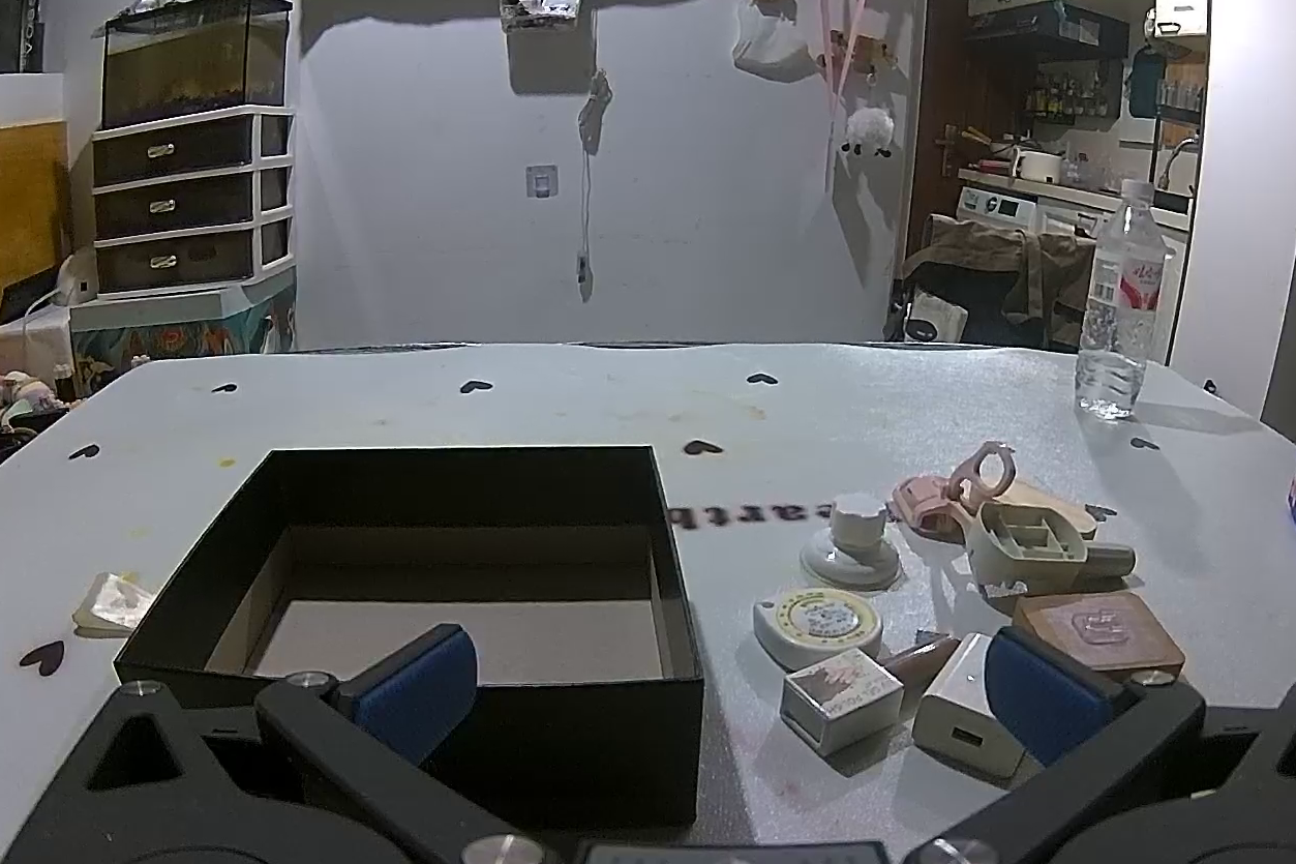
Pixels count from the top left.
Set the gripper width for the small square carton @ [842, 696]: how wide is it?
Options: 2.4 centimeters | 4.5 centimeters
4.5 centimeters
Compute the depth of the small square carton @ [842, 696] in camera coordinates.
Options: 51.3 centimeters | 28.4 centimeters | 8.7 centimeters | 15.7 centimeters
28.4 centimeters
